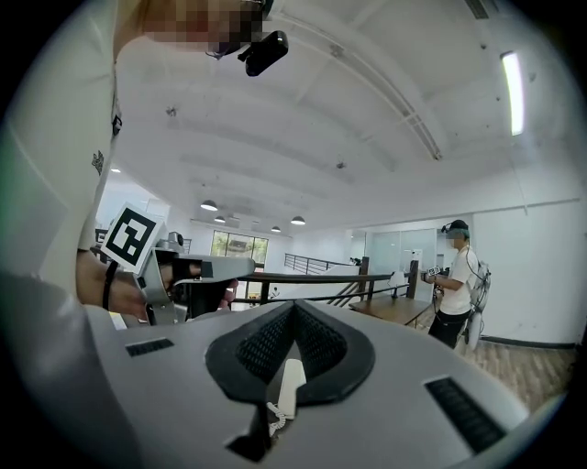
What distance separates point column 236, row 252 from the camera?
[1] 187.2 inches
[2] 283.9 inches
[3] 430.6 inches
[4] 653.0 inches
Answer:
2
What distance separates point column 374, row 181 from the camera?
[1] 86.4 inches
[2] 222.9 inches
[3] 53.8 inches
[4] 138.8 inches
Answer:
4
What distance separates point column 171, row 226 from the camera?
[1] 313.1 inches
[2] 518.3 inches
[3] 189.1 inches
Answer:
3
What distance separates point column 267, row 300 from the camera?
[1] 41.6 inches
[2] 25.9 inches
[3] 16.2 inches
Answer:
1
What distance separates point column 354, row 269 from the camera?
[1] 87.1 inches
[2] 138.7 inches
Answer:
2
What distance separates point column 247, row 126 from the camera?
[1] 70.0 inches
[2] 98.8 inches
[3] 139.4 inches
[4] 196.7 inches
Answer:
2
